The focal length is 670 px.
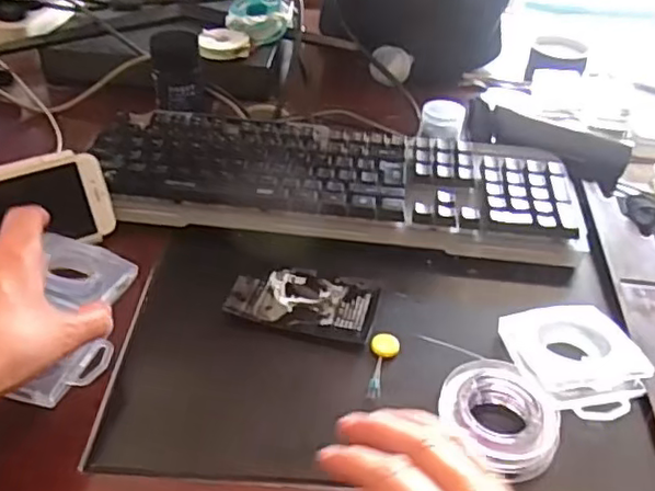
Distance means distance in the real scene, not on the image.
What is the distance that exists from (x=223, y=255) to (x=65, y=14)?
49.5 cm

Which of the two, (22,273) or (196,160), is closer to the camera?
(22,273)

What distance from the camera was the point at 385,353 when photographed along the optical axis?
457mm

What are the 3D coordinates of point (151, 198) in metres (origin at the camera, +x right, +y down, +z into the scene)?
(-0.147, -0.039, 0.559)

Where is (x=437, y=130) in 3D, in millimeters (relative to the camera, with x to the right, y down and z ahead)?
(116, -121, 705)

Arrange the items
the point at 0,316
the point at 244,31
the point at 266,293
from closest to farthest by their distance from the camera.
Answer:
1. the point at 0,316
2. the point at 266,293
3. the point at 244,31

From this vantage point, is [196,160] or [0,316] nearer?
[0,316]

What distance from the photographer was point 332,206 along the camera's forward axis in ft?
1.813

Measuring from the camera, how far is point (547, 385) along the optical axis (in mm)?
426

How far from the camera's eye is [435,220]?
548mm

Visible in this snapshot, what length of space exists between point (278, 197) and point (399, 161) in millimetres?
119

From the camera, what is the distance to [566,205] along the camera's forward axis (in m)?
0.560

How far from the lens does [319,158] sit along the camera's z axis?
1.960ft

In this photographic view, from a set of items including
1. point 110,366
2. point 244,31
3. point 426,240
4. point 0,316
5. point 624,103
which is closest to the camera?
point 0,316

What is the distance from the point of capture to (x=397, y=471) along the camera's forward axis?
0.299m

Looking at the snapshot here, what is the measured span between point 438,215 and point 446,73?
33.2cm

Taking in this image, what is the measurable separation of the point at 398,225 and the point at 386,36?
1.137 ft

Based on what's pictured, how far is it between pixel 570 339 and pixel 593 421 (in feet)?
0.192

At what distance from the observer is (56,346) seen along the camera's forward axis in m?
0.384

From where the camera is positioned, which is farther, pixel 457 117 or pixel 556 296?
pixel 457 117

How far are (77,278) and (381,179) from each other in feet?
0.853

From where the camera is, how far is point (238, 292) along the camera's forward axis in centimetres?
48.8

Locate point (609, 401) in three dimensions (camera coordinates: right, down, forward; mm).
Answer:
(183, 101, 433)
